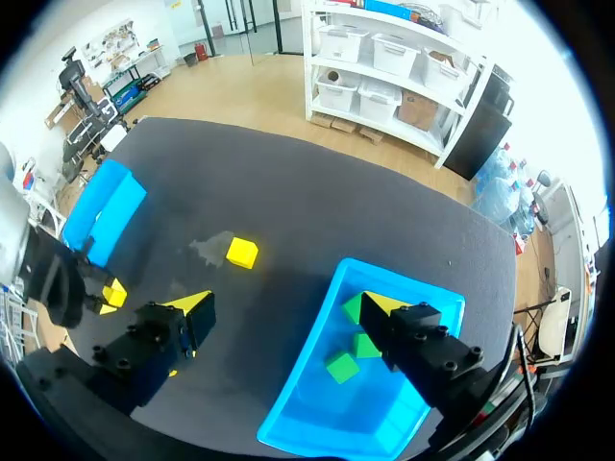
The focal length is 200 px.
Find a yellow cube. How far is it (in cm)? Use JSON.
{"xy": [242, 254], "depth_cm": 25.1}
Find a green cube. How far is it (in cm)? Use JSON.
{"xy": [342, 367], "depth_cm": 17.8}
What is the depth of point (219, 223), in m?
0.306
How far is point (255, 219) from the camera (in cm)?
30.5
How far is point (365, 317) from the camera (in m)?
0.100
